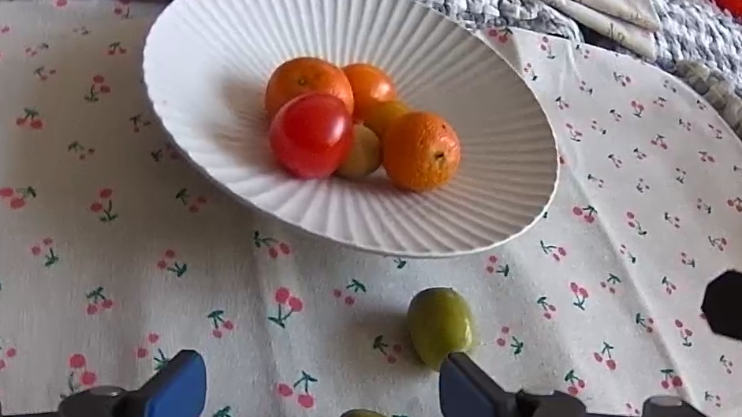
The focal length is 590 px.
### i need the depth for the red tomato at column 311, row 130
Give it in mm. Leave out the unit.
242

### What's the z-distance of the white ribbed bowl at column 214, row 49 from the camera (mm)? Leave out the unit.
291

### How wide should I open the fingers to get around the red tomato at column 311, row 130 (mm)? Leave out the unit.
35

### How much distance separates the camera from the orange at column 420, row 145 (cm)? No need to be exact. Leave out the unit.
26

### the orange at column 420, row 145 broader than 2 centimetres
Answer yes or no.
yes

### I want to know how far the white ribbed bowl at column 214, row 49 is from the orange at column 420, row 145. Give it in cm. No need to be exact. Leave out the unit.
12

